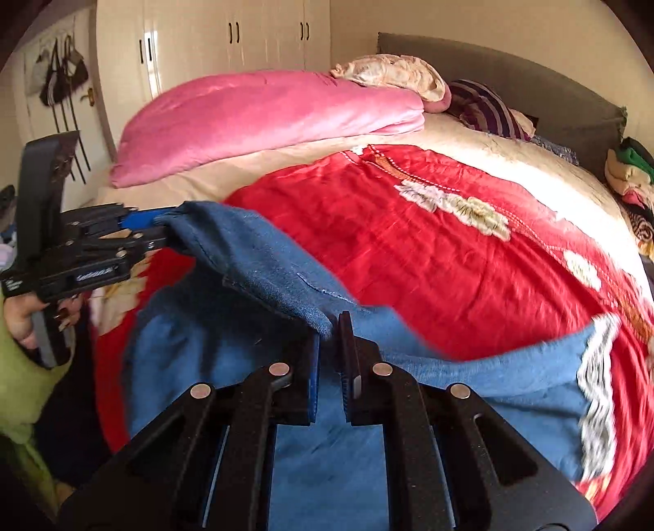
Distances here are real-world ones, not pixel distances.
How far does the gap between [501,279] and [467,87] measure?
1.470 m

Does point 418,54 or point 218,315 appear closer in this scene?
point 218,315

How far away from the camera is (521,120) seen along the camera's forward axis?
1045 millimetres

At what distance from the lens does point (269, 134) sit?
581 mm

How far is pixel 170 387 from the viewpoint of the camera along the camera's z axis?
150 mm

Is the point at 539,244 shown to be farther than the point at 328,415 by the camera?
Yes

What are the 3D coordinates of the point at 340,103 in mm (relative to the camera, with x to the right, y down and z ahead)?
(41, -453, 621)

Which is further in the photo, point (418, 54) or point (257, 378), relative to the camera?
point (418, 54)

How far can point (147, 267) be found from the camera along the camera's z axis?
26.9 cm

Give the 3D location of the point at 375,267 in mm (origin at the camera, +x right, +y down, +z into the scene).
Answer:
(53, 7, 266)

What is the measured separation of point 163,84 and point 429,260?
7.411 ft

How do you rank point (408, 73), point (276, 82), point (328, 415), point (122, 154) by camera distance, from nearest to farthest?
point (328, 415) → point (122, 154) → point (276, 82) → point (408, 73)

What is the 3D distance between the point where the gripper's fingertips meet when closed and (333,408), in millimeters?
70

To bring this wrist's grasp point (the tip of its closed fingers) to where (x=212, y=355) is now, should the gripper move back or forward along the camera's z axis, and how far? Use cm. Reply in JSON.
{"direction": "forward", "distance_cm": 4.4}

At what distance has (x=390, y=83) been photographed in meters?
0.863

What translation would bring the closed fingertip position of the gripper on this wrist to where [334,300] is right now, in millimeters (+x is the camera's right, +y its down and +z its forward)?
(4, -14, 14)

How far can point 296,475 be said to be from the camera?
0.400 ft

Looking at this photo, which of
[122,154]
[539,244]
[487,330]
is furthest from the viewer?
[122,154]

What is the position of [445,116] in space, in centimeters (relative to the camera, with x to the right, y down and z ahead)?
(67.7, -82.5, 114.6)

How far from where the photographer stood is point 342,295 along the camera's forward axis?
0.150 m

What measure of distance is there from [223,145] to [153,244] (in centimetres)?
49.4

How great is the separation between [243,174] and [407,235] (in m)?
0.354

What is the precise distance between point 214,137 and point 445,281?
59.1cm

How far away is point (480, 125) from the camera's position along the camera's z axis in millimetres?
984

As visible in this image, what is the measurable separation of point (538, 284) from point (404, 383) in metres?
0.300

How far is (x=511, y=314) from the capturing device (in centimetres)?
21.2

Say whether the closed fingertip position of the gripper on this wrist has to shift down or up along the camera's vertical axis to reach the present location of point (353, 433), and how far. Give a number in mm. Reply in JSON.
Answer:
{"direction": "down", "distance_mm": 81}
